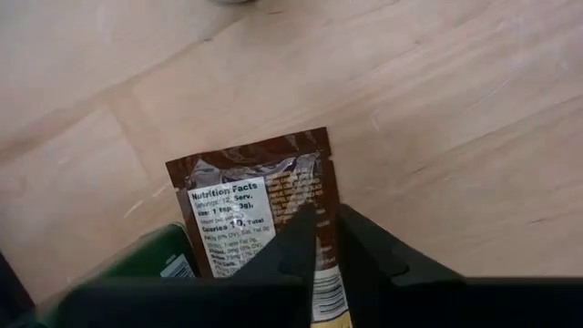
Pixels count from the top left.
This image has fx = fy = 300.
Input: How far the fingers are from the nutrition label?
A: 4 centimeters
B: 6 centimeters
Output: B
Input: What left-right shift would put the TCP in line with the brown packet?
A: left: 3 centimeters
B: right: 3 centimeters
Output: A
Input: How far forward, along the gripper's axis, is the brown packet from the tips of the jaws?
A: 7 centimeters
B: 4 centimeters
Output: B
